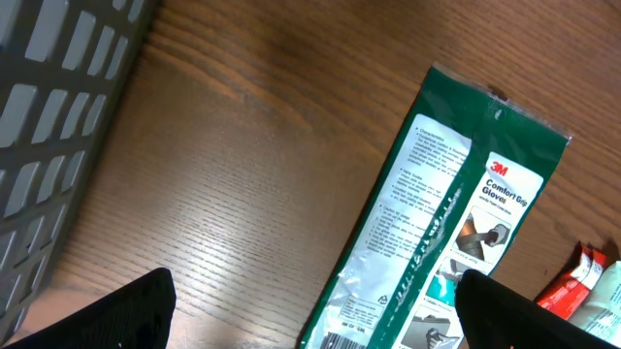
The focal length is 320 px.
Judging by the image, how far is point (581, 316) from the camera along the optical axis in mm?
285

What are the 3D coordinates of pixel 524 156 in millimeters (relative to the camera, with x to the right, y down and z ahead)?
(177, -16, 262)

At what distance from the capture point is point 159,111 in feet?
0.77

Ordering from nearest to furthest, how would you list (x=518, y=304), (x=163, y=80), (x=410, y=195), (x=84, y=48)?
(x=518, y=304) → (x=84, y=48) → (x=163, y=80) → (x=410, y=195)

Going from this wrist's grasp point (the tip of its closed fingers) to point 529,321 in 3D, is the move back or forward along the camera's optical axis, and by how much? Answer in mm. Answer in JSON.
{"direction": "back", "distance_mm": 35}

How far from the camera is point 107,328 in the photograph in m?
0.07

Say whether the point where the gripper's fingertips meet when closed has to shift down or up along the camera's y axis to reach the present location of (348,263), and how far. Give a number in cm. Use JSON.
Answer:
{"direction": "down", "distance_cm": 3.8}

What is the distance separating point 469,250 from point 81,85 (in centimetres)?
29.2

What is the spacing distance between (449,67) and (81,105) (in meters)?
0.26

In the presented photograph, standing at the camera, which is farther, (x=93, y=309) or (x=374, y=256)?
(x=374, y=256)

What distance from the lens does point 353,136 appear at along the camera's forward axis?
0.25 meters

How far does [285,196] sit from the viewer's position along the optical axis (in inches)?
9.99

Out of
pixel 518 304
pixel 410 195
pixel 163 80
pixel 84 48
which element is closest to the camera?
pixel 518 304

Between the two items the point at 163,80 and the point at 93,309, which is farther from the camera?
the point at 163,80

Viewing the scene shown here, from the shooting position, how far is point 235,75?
0.24 metres

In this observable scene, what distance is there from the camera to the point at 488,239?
0.27 metres

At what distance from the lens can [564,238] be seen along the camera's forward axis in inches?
11.39

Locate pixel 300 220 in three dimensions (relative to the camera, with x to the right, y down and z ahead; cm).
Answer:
(-1.0, 3.7, 25.8)

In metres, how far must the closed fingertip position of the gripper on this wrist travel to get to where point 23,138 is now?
0.13

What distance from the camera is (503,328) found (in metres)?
0.07

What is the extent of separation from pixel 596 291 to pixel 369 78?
0.922 feet

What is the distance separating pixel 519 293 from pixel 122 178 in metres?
0.36

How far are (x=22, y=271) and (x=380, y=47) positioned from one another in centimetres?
27.6

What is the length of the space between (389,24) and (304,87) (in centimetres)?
8.3

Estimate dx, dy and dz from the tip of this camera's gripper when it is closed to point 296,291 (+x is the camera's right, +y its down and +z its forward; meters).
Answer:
(-0.013, 0.064, 0.171)

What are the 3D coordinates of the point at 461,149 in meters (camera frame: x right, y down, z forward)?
(0.120, -0.021, 0.254)

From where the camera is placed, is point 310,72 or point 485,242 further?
point 485,242
